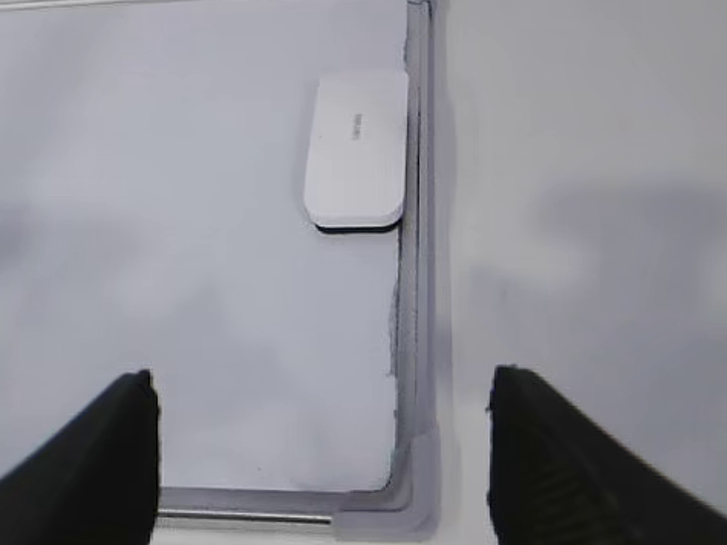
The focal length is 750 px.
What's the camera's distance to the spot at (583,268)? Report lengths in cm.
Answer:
About 44.6 cm.
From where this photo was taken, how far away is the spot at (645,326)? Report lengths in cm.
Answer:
About 42.1 cm.
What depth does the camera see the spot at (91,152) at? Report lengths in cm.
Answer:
About 53.5 cm.
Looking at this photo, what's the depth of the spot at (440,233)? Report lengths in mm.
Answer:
About 472 mm.
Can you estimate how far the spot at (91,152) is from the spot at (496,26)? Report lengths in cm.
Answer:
About 31.9 cm.
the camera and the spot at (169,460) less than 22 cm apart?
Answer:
No.
